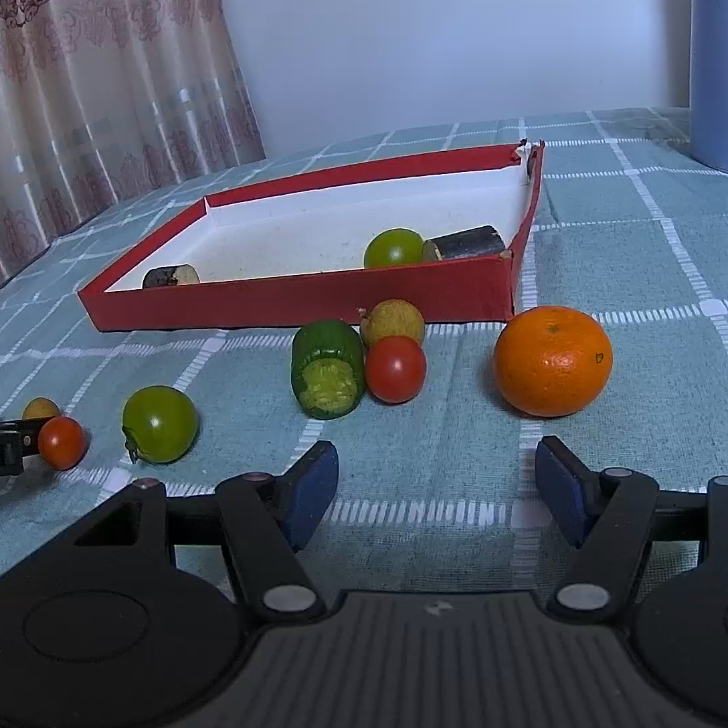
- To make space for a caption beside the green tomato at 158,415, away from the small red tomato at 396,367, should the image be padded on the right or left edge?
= left
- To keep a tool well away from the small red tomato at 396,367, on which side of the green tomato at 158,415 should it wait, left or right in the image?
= left
